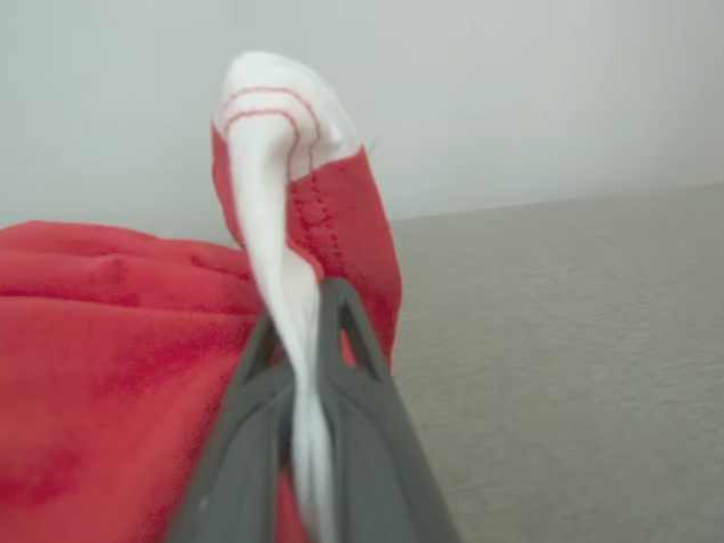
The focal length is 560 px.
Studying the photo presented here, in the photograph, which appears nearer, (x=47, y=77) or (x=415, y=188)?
(x=47, y=77)

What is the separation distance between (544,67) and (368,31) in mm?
180

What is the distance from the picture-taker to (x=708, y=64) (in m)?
0.601

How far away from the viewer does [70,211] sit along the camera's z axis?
15.98 inches

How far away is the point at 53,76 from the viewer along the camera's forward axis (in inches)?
14.13

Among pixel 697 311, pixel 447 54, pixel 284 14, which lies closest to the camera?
pixel 697 311

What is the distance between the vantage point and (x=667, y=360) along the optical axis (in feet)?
0.995

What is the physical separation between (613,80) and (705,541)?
1.523ft

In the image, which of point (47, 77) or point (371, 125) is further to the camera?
point (371, 125)

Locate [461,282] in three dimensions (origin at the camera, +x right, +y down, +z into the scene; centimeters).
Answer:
(6.0, 0.7, 34.8)

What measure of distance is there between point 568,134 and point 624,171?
10.4 cm

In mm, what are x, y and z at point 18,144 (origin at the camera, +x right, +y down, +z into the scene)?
(-243, -91, 370)

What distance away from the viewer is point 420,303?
32.3 cm

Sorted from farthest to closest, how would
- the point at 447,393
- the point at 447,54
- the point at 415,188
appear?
1. the point at 415,188
2. the point at 447,54
3. the point at 447,393

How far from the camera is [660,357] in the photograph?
0.304 meters

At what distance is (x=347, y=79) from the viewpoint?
0.450 metres

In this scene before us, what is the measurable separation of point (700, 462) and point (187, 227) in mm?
373

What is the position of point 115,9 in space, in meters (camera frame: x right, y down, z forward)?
(-0.165, -0.176, 0.357)

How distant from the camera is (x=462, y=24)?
46.8 cm

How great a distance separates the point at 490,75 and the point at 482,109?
3.0 centimetres

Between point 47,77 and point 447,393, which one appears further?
point 47,77

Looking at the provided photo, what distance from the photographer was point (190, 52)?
1.281 ft

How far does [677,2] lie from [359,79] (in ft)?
1.065
